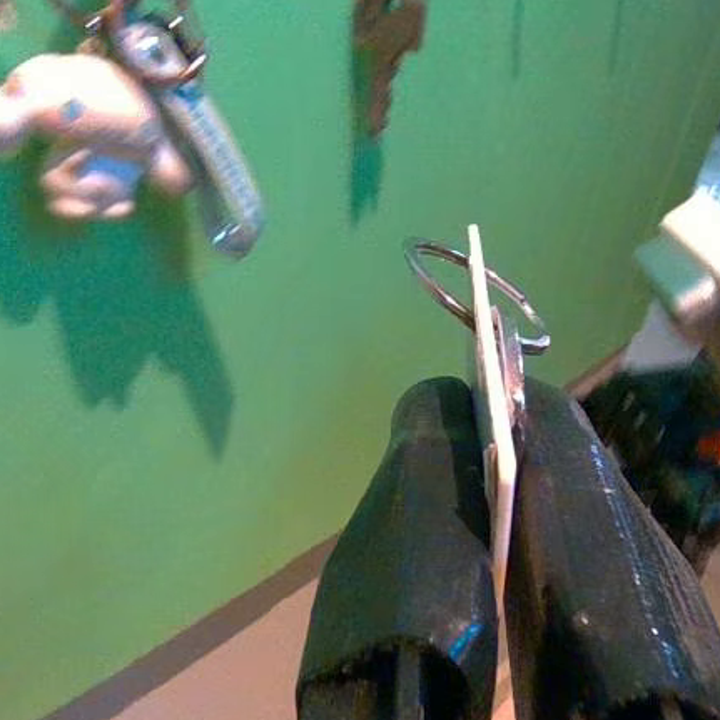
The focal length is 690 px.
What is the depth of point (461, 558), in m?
0.063
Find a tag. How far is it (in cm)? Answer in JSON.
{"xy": [234, 214], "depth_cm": 20.0}
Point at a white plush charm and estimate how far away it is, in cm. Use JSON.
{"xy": [77, 99], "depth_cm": 16.3}
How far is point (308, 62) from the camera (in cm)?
23.3
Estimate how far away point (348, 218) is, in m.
0.280
